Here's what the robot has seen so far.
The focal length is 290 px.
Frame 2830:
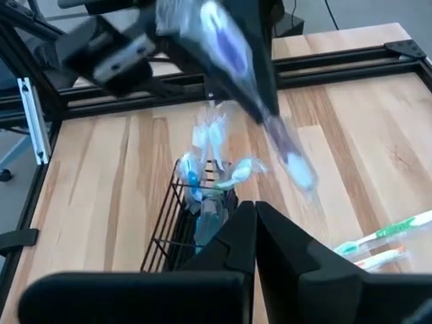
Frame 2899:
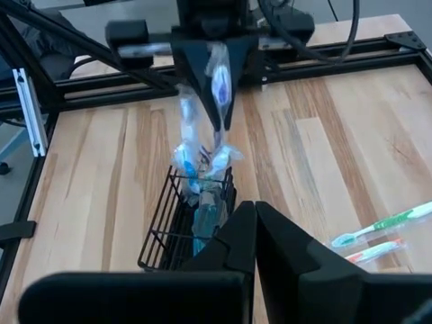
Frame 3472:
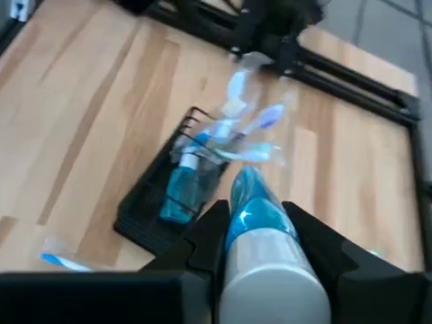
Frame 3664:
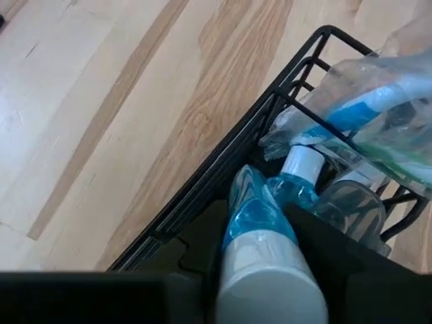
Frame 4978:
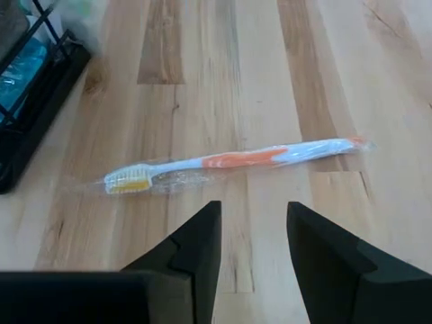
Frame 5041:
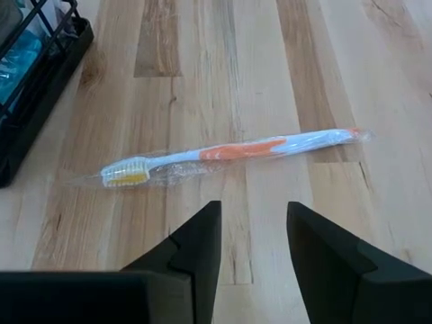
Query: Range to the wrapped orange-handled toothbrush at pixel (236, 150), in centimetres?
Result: 20.9 centimeters
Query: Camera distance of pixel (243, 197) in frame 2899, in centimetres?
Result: 44.2 centimeters
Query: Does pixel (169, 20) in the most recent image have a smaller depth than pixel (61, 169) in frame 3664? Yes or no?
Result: No
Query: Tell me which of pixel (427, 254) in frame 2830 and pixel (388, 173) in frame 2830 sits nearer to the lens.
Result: Pixel (427, 254) in frame 2830
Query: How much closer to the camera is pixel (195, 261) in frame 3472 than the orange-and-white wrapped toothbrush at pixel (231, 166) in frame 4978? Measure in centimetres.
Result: 14.7 centimeters
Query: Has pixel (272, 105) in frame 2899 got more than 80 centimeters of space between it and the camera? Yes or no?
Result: No
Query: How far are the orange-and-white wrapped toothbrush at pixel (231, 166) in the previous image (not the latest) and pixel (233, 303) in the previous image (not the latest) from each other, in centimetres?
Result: 8.9 centimeters
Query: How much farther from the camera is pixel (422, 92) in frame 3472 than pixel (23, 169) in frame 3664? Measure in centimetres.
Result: 205.7 centimeters
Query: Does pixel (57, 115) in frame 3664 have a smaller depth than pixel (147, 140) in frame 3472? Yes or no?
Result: Yes
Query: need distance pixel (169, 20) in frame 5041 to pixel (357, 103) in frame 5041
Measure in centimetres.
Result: 18.6 centimeters
